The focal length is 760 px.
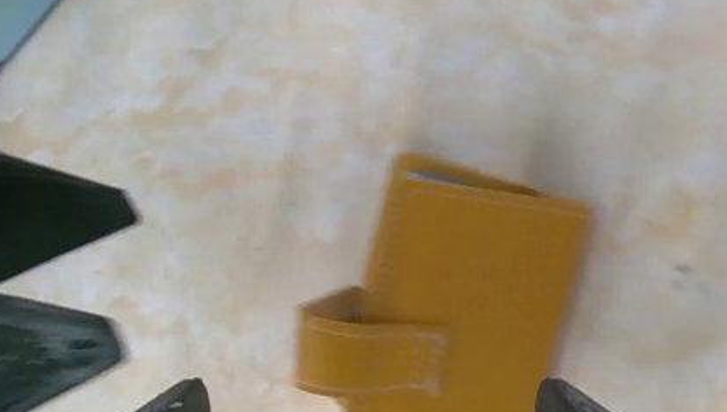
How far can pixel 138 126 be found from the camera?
376 mm

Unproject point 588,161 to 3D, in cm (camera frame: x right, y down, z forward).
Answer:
(7.6, -1.5, 25.6)

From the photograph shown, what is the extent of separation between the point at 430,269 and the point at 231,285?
143 mm

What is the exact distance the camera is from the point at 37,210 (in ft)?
0.803

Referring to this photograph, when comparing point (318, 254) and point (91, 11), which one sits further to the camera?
point (91, 11)

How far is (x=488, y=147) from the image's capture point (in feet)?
0.906

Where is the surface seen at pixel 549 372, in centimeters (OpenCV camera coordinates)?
(6.5, 5.8, 25.6)

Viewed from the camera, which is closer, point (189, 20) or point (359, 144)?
point (359, 144)

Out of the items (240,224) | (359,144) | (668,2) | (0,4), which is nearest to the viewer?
(668,2)

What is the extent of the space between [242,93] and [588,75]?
15.3cm

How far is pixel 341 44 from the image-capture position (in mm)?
314

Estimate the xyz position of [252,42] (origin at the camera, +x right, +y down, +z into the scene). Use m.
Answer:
(-0.048, -0.070, 0.339)

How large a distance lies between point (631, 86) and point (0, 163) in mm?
201

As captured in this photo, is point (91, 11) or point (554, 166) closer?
point (554, 166)

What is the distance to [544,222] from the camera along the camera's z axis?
0.235 meters

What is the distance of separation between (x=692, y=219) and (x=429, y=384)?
0.325ft

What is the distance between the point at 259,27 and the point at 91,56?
0.110 meters

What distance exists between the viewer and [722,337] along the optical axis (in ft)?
0.750

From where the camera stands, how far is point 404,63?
29.7cm

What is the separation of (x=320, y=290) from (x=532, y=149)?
0.344 feet

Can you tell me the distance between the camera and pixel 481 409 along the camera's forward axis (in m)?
0.237

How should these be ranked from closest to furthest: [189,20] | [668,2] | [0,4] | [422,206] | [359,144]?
[422,206] → [668,2] → [359,144] → [189,20] → [0,4]

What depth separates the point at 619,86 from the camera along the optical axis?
252 millimetres
